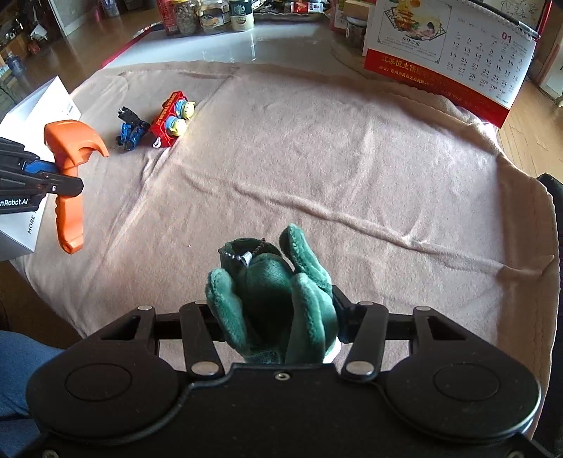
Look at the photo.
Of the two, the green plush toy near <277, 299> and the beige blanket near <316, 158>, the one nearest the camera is the green plush toy.
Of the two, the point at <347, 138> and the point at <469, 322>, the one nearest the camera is the point at <469, 322>.
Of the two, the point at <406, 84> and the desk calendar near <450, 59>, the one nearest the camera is the desk calendar near <450, 59>.
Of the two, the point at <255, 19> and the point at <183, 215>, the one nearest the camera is the point at <183, 215>.
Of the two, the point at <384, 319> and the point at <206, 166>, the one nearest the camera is the point at <384, 319>.
